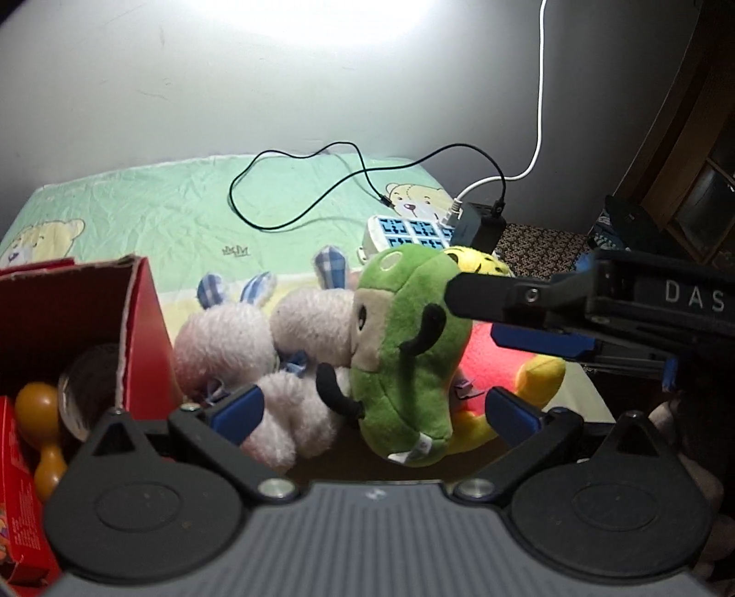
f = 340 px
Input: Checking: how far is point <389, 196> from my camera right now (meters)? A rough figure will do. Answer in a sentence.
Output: Point <389, 196> lies at roughly 0.53 meters from the camera.
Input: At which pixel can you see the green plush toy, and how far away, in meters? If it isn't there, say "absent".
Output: <404, 349>, 0.18 meters
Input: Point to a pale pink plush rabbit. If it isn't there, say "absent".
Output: <257, 340>
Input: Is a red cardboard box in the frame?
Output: yes
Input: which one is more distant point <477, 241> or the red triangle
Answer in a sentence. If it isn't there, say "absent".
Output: absent
